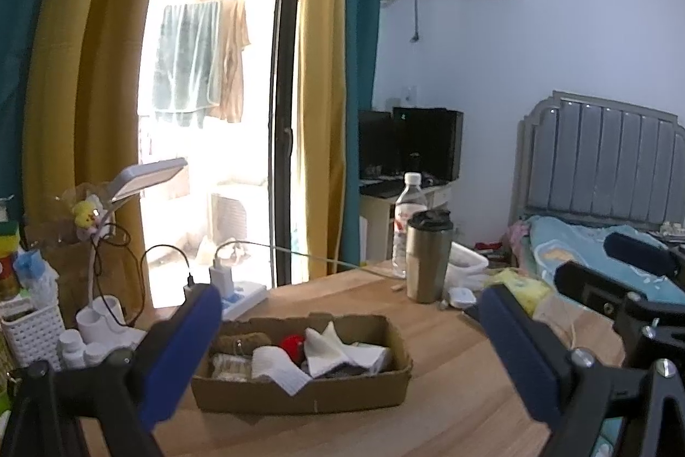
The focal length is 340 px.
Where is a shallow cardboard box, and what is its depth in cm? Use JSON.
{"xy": [308, 394], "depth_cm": 32.5}
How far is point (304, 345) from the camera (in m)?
0.424
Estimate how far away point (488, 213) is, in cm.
226.0
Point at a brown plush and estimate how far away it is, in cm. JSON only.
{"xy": [241, 341], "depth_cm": 39.9}
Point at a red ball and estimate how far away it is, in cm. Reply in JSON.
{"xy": [290, 343], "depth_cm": 41.3}
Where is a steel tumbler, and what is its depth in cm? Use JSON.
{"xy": [427, 258], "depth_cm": 58.6}
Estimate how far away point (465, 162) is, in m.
2.244
